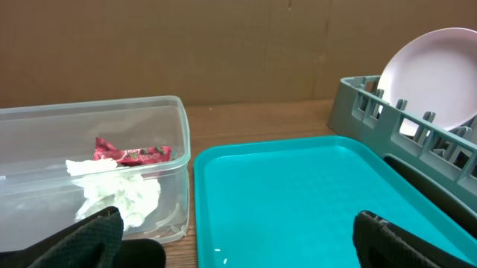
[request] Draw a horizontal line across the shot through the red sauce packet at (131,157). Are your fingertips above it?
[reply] No.
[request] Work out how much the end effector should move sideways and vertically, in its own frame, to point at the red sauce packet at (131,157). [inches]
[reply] Left by 6.0 in / down by 4.2 in.
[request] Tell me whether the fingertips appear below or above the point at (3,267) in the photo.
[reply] Above.
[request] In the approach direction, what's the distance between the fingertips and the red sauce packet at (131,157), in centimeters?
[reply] About 22.1 cm.
